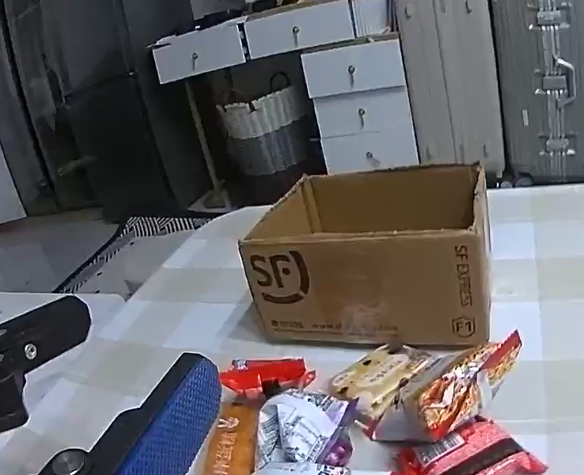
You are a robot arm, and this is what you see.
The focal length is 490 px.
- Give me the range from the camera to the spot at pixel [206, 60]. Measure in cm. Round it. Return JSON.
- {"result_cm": 191}
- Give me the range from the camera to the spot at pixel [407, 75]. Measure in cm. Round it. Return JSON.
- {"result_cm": 166}
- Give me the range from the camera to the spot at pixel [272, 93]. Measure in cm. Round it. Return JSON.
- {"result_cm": 205}
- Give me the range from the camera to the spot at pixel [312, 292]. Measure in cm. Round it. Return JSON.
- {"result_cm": 43}
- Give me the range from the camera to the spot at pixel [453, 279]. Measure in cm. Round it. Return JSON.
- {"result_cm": 37}
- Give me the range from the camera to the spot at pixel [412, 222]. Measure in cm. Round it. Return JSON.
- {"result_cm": 54}
